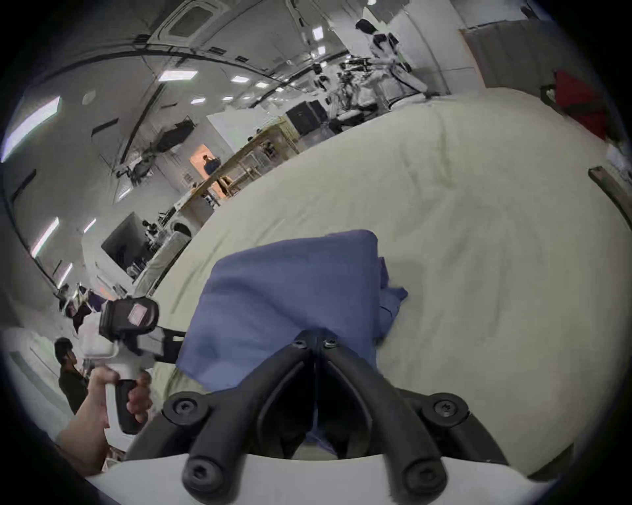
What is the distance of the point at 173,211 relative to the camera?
2160 millimetres

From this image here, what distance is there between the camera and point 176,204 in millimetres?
2145

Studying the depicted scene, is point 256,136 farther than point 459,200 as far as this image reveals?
Yes

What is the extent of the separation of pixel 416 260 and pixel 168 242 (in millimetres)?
2205

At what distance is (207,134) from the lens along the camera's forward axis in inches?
207.55

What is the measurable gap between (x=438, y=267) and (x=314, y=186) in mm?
344

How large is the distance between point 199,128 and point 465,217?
26.687ft

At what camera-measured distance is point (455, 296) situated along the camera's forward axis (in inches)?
4.29

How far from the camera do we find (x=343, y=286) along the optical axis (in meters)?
0.11

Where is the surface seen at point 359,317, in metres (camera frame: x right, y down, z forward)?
(0.024, 0.036, 0.100)

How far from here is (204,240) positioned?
28.53 inches

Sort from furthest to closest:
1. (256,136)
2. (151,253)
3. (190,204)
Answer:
(151,253), (190,204), (256,136)

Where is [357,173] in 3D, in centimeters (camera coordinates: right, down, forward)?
(8.3, -16.0, 34.7)

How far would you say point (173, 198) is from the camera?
5967 mm

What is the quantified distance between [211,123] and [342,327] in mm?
7811

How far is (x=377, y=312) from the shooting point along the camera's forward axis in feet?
0.34

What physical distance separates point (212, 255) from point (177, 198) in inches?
320.42

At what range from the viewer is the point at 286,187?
54.0 cm

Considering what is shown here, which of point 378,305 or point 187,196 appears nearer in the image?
point 378,305

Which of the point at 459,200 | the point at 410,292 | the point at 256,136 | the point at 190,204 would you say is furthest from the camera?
the point at 190,204

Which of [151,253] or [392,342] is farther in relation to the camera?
[151,253]

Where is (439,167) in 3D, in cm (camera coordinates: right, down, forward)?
(18.5, -12.8, 22.0)

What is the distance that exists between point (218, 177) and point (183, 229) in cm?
112.6
